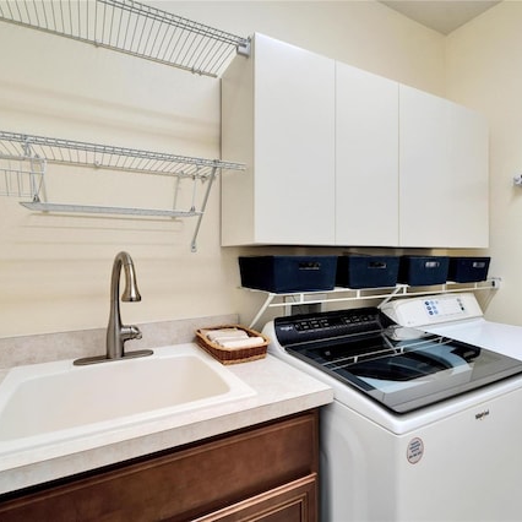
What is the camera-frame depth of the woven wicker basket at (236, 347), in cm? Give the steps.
Edges: (199, 346), (268, 339)
True size across the line of sight ≈ 27.3 cm
Size in pixels = sqrt((268 - 199)^2 + (346 - 339)^2) = 69 px
Focal length ≈ 320 px
Distance from the camera = focal length * true size / size in pixels = 320 * 27.3 / 69 = 126.6 cm
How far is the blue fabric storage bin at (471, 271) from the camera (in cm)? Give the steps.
Edges: (447, 269), (489, 269)
True size across the line of sight ≈ 24.8 cm
Size in pixels = 489 - 447 = 42 px
Distance from the camera = focal length * true size / size in pixels = 320 * 24.8 / 42 = 189.0 cm
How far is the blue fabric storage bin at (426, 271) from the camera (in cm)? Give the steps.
Edges: (398, 270), (448, 271)
True size across the line of sight ≈ 26.6 cm
Size in pixels = sqrt((448 - 398)^2 + (271 - 270)^2) = 50 px
Distance from the camera = focal length * true size / size in pixels = 320 * 26.6 / 50 = 170.2 cm
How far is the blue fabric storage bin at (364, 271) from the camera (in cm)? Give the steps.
Edges: (336, 271), (398, 273)
True size across the line of sight ≈ 29.9 cm
Size in pixels = sqrt((398 - 336)^2 + (273 - 271)^2) = 62 px
Distance from the camera = focal length * true size / size in pixels = 320 * 29.9 / 62 = 154.3 cm
